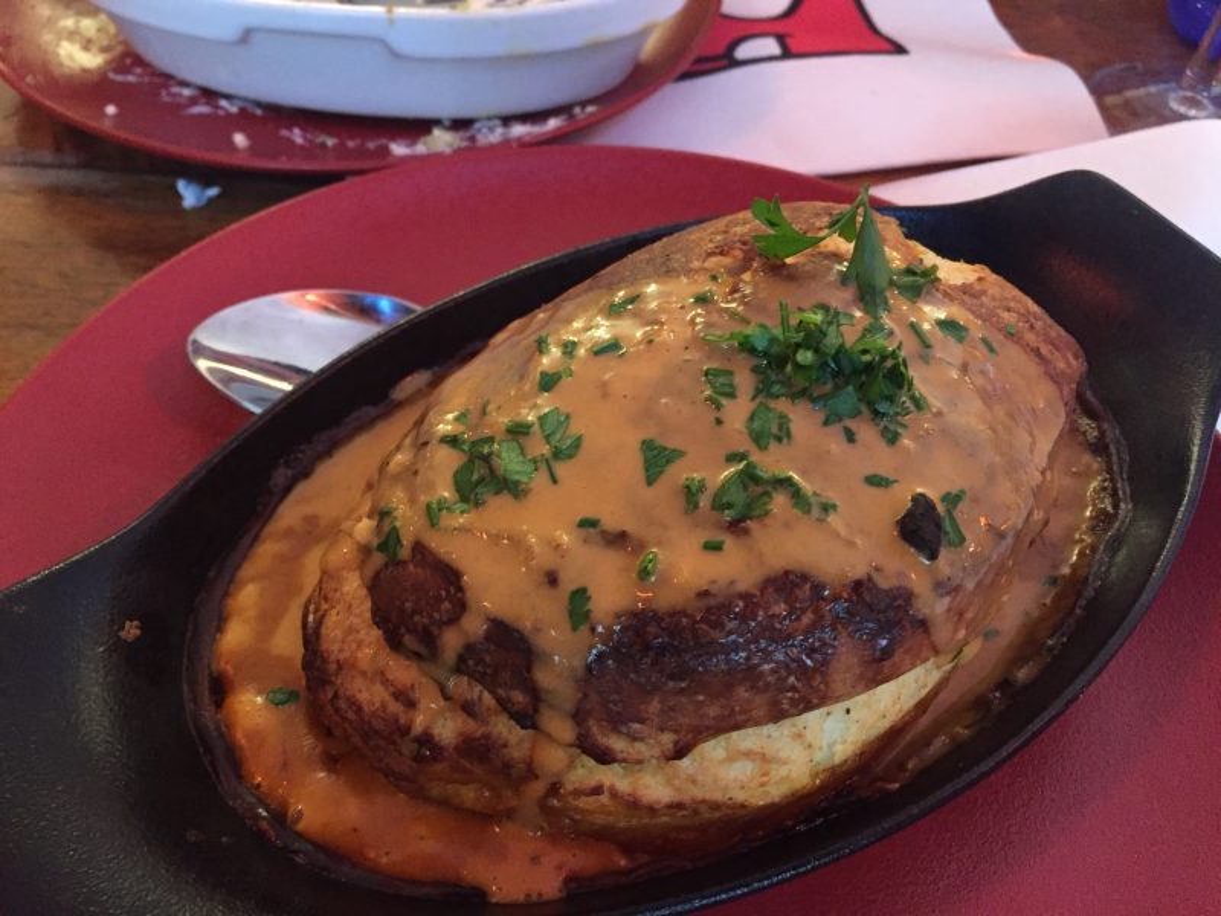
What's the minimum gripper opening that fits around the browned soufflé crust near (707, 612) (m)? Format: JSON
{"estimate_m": 0.098}

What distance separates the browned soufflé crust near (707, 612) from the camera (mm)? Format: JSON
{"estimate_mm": 254}

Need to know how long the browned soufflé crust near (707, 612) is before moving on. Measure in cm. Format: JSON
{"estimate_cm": 14.5}

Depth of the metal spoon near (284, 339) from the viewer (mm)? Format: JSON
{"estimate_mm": 368}

